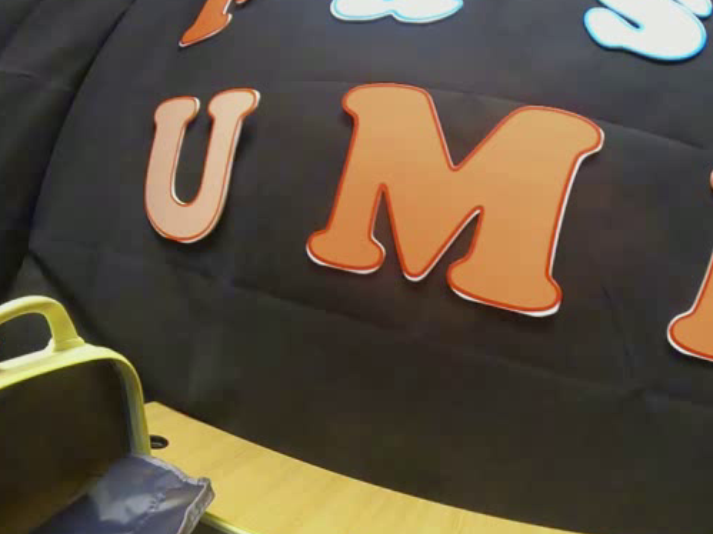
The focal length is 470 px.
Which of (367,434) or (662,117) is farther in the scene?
(367,434)

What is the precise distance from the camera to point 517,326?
0.557m

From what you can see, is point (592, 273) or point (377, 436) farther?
point (377, 436)

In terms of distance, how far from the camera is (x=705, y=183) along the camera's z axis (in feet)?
1.483

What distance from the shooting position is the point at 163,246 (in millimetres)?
805

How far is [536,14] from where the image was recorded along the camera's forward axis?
53.8 centimetres

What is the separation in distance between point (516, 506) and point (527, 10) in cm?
84.3

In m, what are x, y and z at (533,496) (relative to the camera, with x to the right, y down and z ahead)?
(0.247, 0.376, 0.557)

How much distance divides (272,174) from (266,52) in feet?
0.881

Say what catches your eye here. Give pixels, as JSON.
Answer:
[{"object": "lid", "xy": [27, 454]}]

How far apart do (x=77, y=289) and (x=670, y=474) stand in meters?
1.217

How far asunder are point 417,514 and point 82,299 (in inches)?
34.42

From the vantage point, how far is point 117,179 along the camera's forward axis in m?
0.867

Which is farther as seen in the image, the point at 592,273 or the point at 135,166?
the point at 135,166

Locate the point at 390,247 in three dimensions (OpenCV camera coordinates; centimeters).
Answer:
(4.5, -3.0, 62.2)

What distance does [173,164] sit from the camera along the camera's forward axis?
2.612 ft

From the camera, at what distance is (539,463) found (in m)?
0.552

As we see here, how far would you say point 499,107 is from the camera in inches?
22.05
